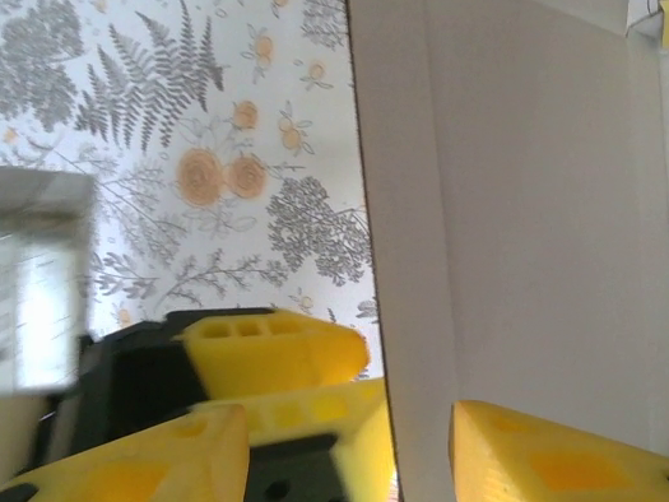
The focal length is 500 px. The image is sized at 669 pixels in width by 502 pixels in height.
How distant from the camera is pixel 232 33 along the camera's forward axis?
31.7 centimetres

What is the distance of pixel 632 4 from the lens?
213 millimetres

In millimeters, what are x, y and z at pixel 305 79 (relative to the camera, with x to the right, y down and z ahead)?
(-18, -103, 296)

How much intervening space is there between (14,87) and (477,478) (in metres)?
0.502

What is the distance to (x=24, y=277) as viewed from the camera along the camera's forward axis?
97 mm

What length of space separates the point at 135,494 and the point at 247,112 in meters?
0.276

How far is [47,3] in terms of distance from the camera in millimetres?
398

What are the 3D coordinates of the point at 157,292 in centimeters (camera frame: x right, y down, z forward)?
(-13.5, 3.1, 38.2)

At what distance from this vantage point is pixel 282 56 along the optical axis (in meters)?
0.301

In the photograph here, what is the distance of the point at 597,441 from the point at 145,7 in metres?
0.383

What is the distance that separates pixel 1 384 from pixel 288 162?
227mm

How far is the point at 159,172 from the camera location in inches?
14.31

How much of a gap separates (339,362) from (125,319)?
28.0 centimetres

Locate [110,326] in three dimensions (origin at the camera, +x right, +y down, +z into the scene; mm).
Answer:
(-185, 62, 414)

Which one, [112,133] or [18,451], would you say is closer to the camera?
[18,451]

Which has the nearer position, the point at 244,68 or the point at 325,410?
the point at 325,410

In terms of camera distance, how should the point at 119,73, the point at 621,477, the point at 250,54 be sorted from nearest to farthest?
1. the point at 621,477
2. the point at 250,54
3. the point at 119,73

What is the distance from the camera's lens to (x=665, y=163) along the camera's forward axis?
21.7 centimetres

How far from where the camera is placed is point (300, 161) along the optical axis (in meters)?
0.305

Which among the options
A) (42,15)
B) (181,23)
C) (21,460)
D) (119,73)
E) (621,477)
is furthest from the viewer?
(42,15)

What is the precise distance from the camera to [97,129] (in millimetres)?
390

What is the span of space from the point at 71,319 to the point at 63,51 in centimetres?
38.2

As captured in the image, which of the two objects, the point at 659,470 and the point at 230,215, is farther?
the point at 230,215
